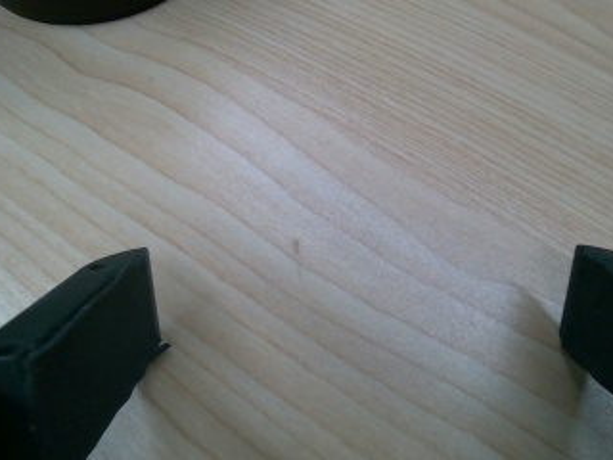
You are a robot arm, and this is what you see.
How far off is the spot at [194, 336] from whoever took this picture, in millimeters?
98 mm.
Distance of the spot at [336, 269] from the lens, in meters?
0.104 m.
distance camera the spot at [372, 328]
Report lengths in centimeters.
9.7 cm.
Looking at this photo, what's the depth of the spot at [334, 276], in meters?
0.103 m.
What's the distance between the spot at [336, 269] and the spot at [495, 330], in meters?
0.040 m.
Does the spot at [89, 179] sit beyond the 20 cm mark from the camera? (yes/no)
No.
